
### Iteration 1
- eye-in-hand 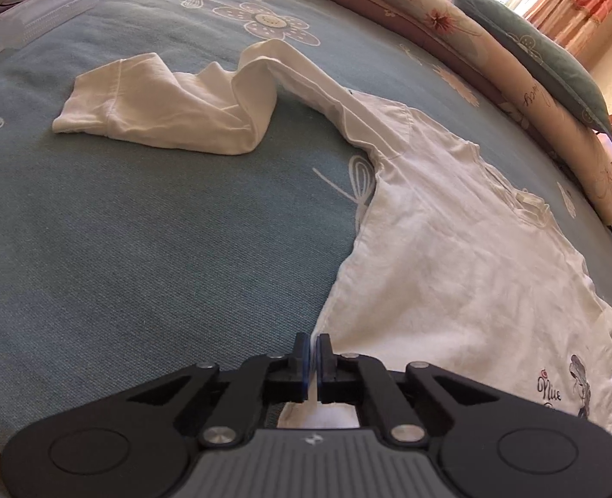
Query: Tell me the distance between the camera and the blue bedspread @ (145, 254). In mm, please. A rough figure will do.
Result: Maybe 164 millimetres.
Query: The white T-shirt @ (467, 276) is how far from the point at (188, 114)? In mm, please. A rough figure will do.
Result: Just about 261 millimetres.
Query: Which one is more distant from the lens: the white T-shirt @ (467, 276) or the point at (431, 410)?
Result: The white T-shirt @ (467, 276), I'd say.
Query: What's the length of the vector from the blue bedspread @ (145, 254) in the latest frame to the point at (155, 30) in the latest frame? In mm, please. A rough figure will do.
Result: ~313 millimetres

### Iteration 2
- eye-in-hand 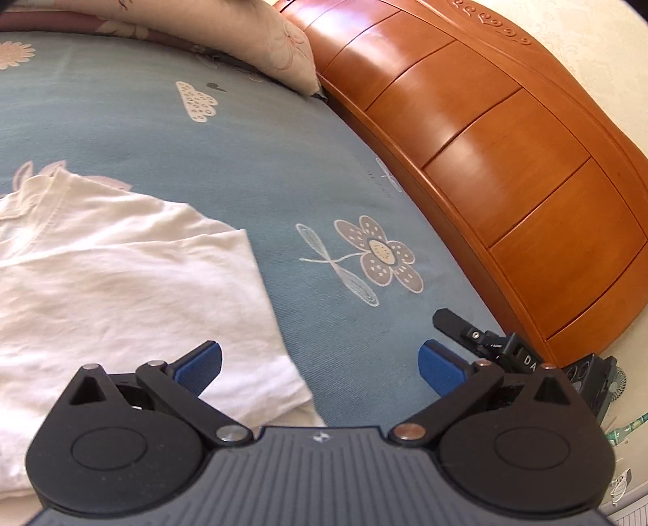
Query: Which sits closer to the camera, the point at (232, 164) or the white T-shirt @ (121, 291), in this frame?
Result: The white T-shirt @ (121, 291) is in front.

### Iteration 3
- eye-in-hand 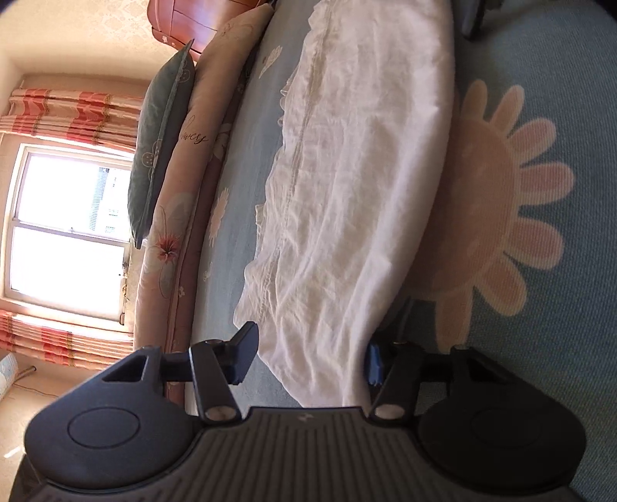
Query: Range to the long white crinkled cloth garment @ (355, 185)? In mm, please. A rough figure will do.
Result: It's 187 millimetres away.
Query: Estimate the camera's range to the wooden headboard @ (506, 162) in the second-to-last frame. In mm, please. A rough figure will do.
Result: Approximately 580 millimetres.

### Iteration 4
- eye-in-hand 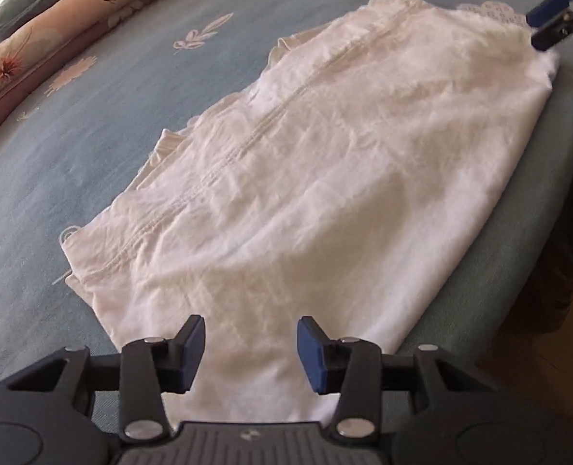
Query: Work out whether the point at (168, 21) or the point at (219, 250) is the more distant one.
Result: The point at (168, 21) sits farther back.
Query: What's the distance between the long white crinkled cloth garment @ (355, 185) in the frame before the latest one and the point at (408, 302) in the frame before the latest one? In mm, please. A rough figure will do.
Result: About 88 millimetres, straight-line.
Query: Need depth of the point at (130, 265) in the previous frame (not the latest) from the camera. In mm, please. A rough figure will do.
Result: 2091 millimetres from the camera.
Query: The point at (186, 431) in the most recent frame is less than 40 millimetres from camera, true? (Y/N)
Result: N
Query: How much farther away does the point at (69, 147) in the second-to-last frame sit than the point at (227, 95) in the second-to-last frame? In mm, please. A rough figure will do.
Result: It's 904 millimetres deeper.
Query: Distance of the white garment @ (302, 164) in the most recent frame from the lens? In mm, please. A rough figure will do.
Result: Somewhere near 272 millimetres.
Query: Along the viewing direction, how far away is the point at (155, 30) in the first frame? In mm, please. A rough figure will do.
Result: About 291 millimetres from the camera.
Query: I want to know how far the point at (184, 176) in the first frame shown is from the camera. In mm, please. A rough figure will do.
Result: 199 millimetres from the camera.
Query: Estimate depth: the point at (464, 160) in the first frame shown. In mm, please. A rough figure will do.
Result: Looks like 391 millimetres.
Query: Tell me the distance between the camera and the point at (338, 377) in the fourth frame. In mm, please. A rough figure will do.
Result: Close to 103 millimetres.
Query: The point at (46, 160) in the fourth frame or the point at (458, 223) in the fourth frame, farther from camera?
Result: The point at (46, 160) in the fourth frame is further.
